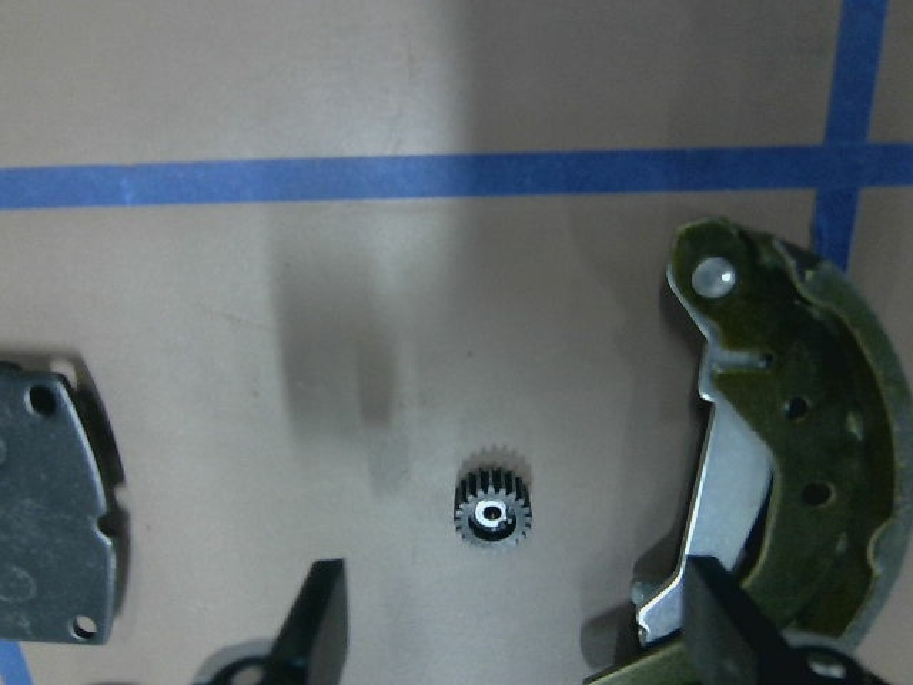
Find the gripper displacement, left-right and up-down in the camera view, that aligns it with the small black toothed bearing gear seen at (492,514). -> Shift it 0.003 m to the left and 0.008 m up.
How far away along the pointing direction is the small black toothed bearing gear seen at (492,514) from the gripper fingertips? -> 0.024 m in the pointing direction.
